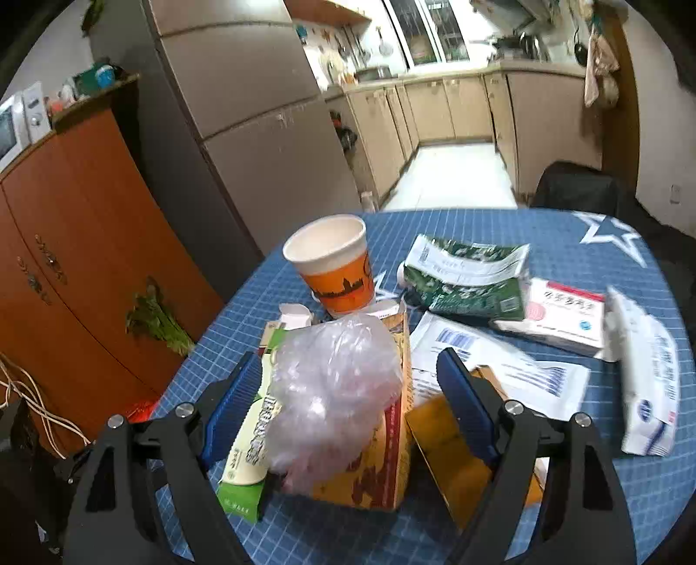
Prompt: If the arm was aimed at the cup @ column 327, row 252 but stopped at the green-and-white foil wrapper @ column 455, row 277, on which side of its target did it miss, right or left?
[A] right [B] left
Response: [A] right

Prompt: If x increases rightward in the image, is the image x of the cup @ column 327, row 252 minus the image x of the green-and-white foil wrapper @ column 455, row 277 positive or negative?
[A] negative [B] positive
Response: [A] negative

